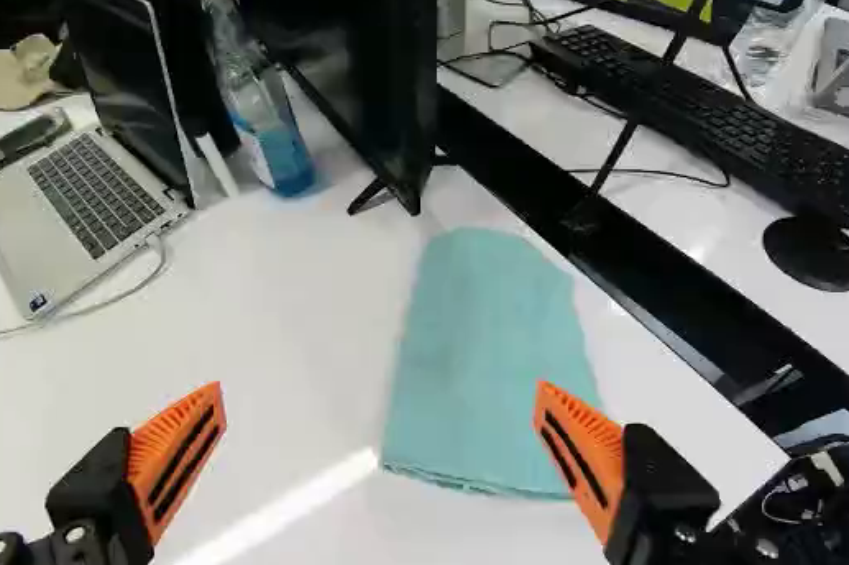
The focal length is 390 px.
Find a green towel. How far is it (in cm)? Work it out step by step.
Pixel: (491, 322)
Edge pixels: (400, 345), (593, 380)
Apparent size = √((593 - 400)² + (380 - 345)²) = 196 px
Actual size ≈ 16.5 cm
Depth = focal length · actual size / apparent size = 390 · 16.5 / 196 = 32.8 cm
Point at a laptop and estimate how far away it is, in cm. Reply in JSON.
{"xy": [82, 202], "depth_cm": 53.2}
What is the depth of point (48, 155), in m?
0.60
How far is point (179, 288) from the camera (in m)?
0.45
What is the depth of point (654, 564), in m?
0.10
